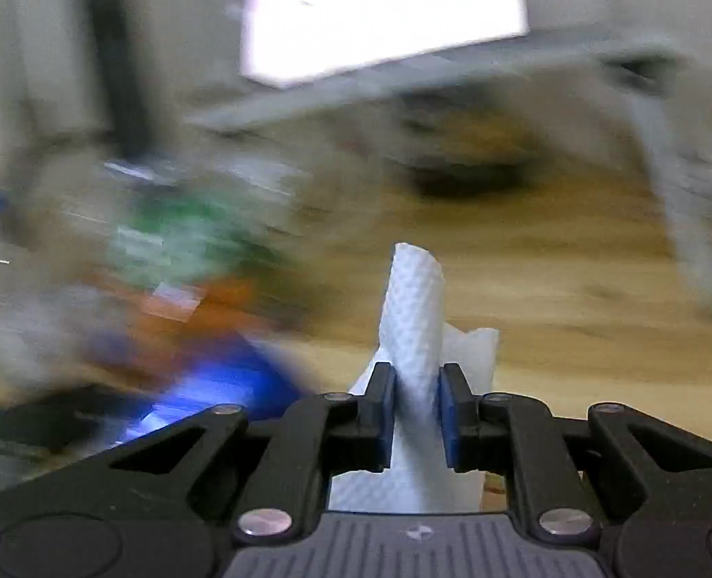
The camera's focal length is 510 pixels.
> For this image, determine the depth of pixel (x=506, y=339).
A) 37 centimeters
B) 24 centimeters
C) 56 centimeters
A
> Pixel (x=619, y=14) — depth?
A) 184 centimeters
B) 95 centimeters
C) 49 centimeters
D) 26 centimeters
C
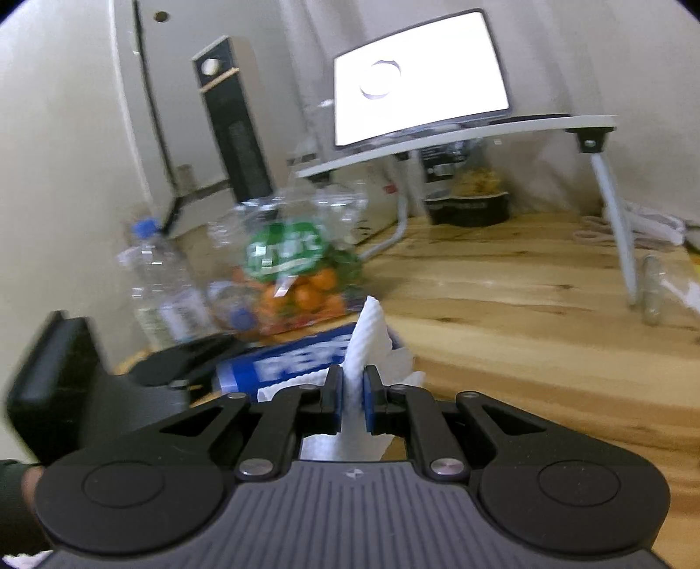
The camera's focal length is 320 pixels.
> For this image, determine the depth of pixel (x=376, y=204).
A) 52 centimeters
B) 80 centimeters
B
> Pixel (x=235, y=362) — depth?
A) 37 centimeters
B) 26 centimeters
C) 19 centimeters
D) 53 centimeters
C
